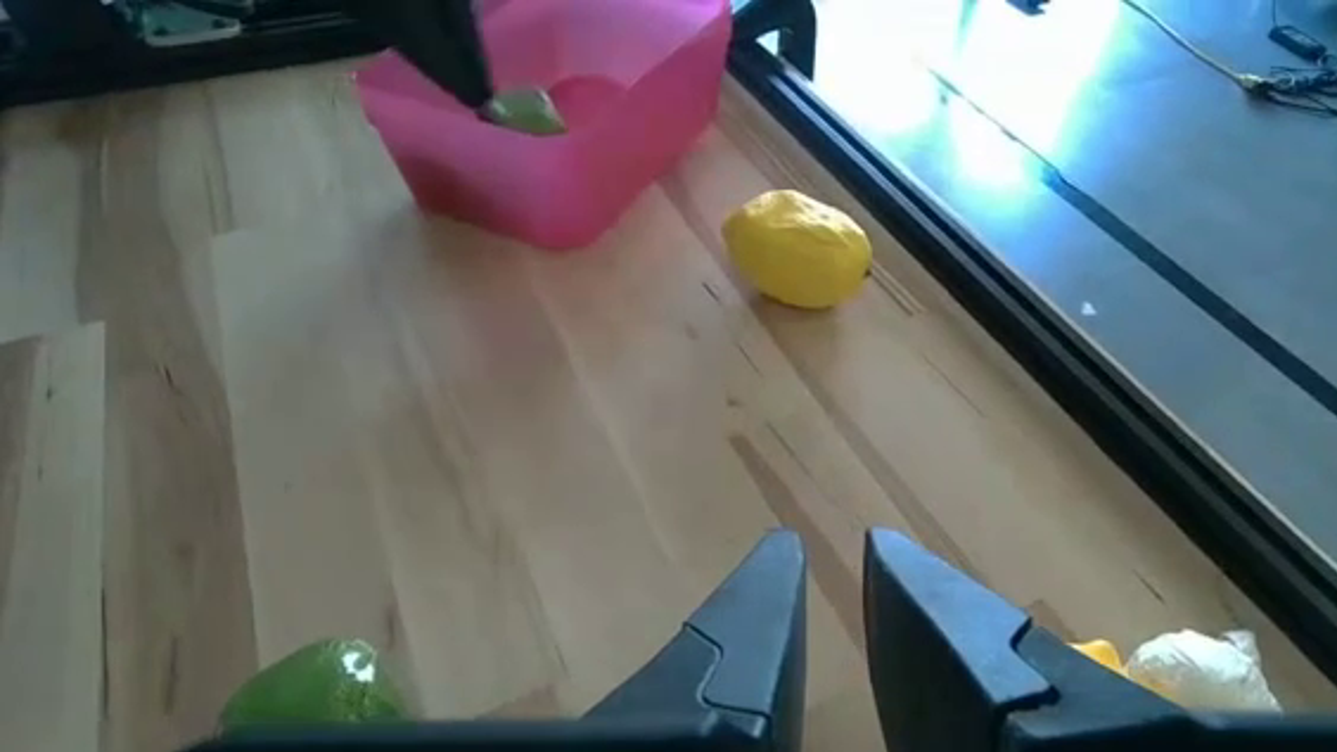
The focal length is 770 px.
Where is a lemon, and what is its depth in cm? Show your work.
Location: (797, 247)
Opposite edges: (728, 216), (861, 282)
Size in pixels = sqrt((861 - 728)**2 + (282 - 216)**2) = 148 px
Physical size ~ 6.8 cm
Depth = focal length * physical size / size in pixels = 770 * 6.8 / 148 = 35.4 cm
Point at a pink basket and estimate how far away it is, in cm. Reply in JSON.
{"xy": [624, 58], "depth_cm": 49.2}
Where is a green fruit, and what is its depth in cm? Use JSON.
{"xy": [328, 686], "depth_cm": 20.2}
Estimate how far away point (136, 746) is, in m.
0.228
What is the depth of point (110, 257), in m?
0.366
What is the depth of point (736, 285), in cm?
37.9
